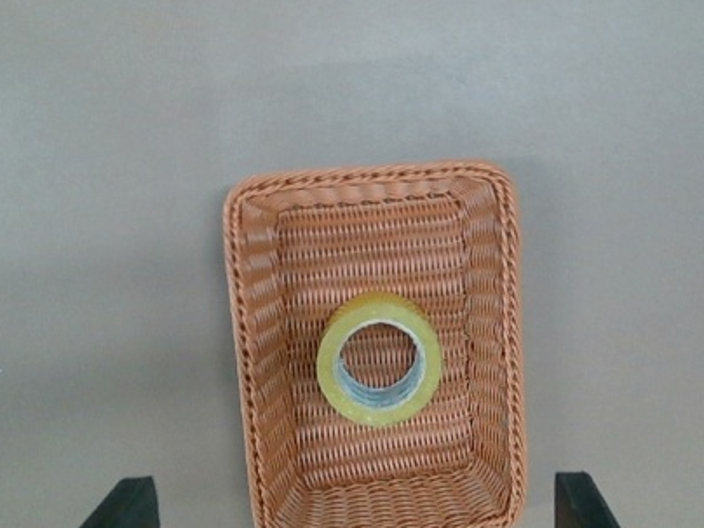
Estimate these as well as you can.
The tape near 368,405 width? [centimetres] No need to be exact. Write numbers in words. eleven centimetres
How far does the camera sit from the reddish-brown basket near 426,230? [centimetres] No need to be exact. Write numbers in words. sixty-two centimetres
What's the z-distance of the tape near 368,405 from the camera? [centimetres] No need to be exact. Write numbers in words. fifty-nine centimetres
